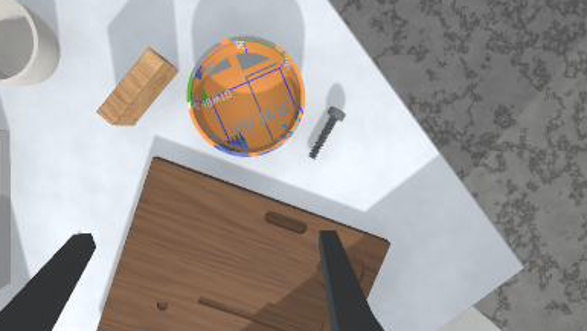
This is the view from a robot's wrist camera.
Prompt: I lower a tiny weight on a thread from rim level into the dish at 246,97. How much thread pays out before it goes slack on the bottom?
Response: Approx. 31 mm.

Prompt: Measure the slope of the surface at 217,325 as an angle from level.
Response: Approx. 0°.

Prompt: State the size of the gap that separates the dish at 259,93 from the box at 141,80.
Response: Approx. 18 mm.

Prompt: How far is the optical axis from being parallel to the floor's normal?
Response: Approx. 7°.

